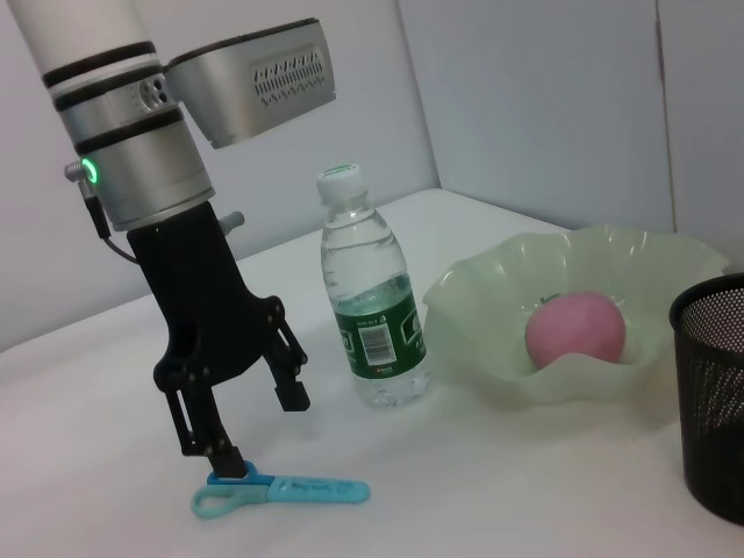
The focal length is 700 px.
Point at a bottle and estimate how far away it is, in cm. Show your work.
Position in the image: (365, 270)
Edge pixels: (335, 169), (403, 403)
Apparent span = √((403 − 335)² + (403 − 169)²) = 244 px
Real span ≈ 17.9 cm
Distance from the camera = focal length × real span ÷ apparent span = 700 × 17.9 ÷ 244 = 51.4 cm
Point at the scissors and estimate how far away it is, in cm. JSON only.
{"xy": [254, 488], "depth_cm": 46.5}
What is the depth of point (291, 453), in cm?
50.4
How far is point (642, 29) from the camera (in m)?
0.572
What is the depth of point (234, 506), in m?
0.463
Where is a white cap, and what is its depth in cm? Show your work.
Position in the image: (340, 185)
Edge pixels: (318, 191), (361, 177)
Apparent span = √((361 − 318)² + (191 − 177)²) = 45 px
Real span ≈ 3.0 cm
Distance from the camera = focal length × real span ÷ apparent span = 700 × 3.0 ÷ 45 = 46.7 cm
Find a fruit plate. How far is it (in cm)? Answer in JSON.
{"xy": [481, 302], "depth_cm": 57.6}
